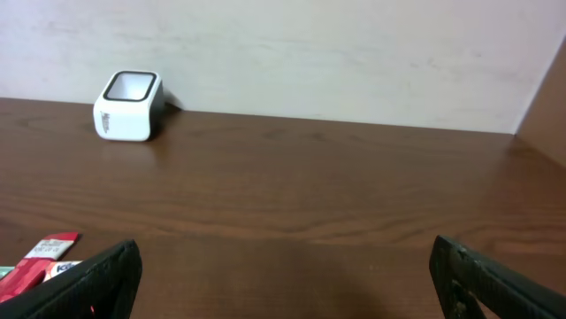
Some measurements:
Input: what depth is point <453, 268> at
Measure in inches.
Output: 3.3 inches
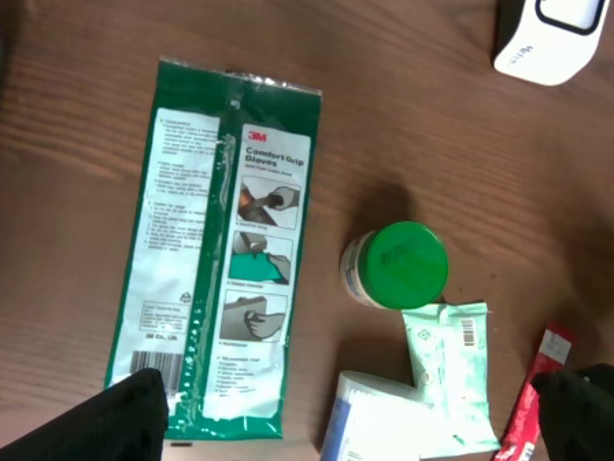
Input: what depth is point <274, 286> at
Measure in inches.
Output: 14.7 inches
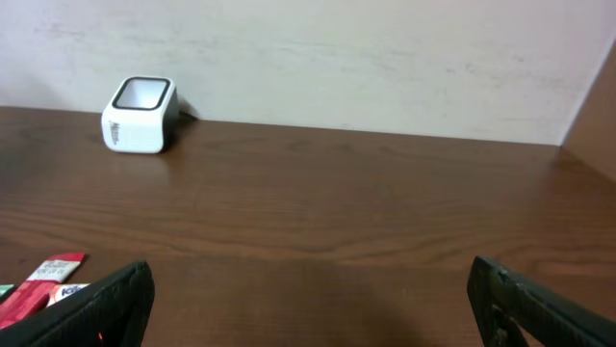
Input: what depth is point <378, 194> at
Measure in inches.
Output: 16.7 inches
